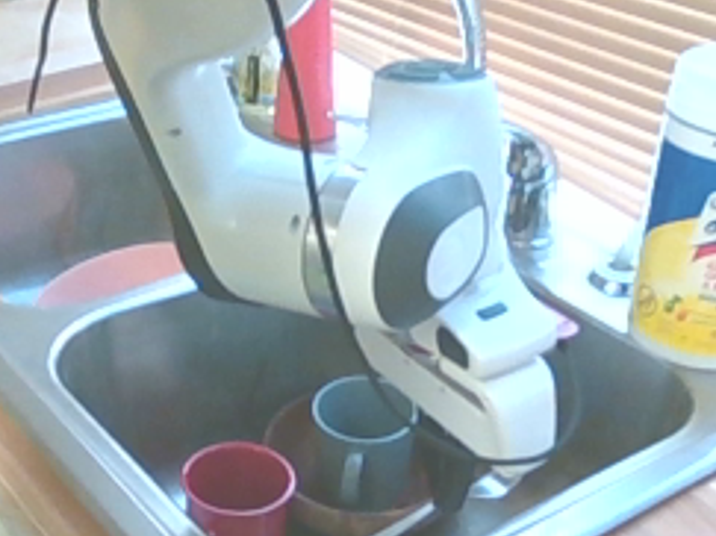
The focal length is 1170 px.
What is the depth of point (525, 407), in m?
0.735
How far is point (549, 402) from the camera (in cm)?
74.3
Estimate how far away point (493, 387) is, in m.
0.728
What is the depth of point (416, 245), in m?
0.629
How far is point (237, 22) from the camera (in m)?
0.485
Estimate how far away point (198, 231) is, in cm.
68.1
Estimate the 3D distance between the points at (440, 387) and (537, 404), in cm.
8.3
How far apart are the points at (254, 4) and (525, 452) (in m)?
0.371
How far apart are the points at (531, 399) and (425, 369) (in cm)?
9.9
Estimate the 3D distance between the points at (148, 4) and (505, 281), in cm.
33.9
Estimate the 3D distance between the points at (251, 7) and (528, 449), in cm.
37.0
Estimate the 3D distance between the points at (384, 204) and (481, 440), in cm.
20.8
